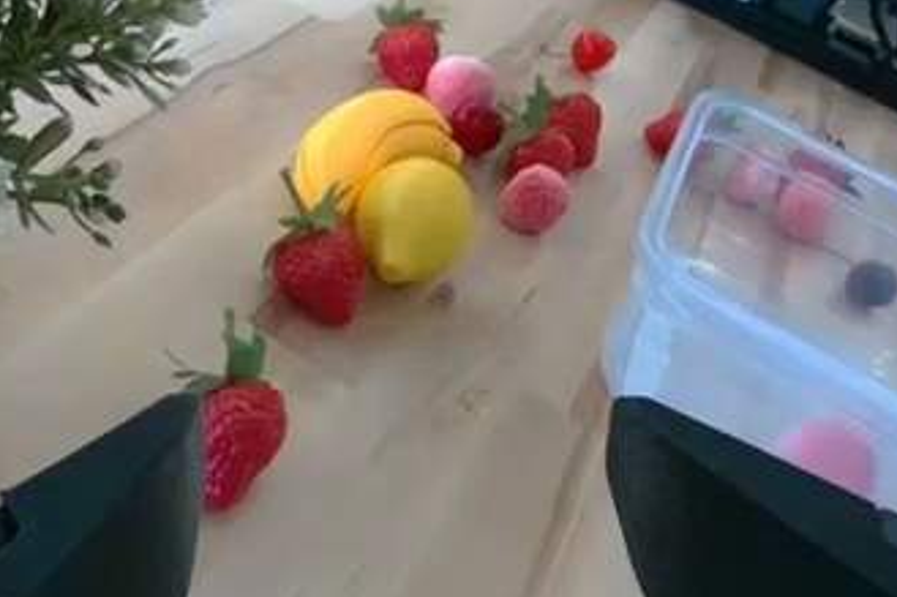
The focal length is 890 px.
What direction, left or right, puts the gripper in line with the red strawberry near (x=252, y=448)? left
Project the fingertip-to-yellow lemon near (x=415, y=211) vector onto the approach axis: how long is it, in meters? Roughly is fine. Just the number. 0.20
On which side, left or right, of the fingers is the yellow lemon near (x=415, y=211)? right
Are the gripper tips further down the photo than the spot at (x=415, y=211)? yes
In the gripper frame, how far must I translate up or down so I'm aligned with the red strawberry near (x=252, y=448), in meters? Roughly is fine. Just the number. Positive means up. -0.06
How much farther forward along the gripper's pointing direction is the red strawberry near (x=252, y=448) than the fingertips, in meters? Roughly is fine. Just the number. 0.10
